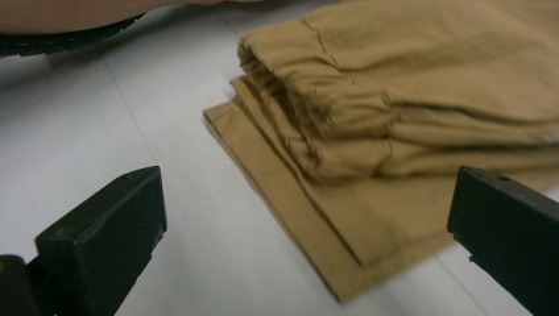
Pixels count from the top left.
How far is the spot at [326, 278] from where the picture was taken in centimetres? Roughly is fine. Around 13 cm
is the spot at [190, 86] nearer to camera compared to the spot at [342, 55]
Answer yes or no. No
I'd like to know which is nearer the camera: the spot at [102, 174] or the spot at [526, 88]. The spot at [526, 88]
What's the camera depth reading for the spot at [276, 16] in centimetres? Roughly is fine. Around 22 cm
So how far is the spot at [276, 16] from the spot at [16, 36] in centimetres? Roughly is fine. Around 16 cm
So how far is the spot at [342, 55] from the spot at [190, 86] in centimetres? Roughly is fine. Around 10 cm
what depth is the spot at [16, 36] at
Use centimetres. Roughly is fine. Around 16 cm
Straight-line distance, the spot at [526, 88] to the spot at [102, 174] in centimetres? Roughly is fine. Around 24 cm
